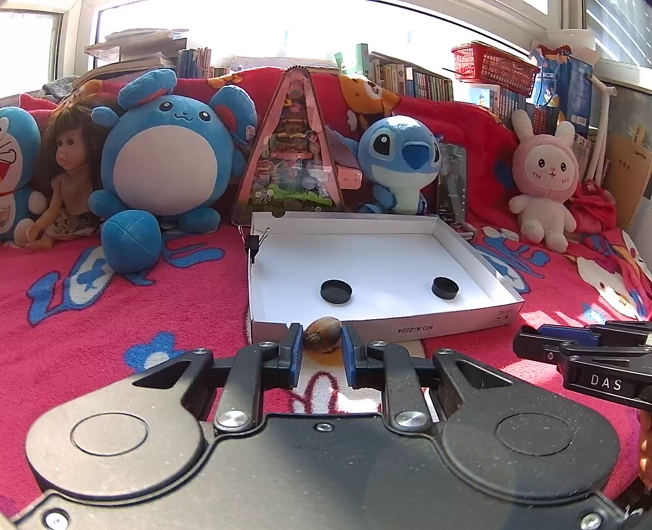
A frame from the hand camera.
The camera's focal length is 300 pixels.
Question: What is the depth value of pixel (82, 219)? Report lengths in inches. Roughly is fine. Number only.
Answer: 15

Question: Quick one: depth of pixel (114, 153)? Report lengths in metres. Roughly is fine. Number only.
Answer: 0.32

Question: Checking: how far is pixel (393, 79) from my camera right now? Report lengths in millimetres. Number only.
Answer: 547

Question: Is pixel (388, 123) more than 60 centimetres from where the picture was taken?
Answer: No

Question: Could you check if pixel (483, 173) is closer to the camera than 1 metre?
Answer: Yes

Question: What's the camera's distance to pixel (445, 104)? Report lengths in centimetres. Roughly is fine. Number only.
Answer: 54

